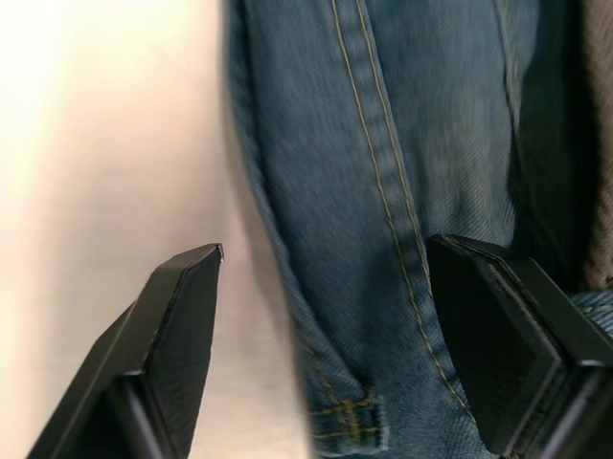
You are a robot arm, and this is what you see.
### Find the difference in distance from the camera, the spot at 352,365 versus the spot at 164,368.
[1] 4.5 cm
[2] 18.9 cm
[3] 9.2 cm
1

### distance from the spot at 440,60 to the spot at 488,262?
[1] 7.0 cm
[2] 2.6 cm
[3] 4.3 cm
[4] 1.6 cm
1

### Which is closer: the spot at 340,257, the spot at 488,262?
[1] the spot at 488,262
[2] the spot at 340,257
1

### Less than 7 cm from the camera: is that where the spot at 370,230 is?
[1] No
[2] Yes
1

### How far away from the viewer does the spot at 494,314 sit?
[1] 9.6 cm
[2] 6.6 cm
2

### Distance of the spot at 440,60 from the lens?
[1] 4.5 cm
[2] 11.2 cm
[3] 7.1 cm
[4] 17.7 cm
2

